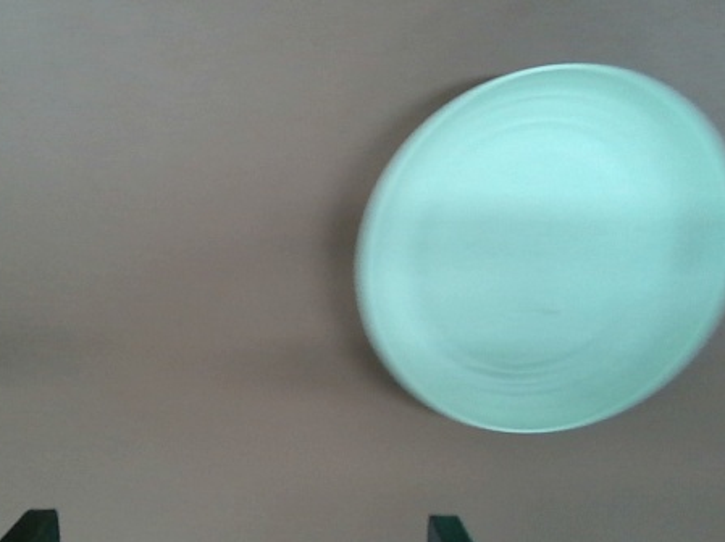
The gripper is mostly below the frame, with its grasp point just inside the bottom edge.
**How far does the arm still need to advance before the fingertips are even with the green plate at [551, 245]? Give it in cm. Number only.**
23.2

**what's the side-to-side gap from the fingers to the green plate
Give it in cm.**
right by 17.6

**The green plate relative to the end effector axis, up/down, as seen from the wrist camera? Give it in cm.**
up by 6.6

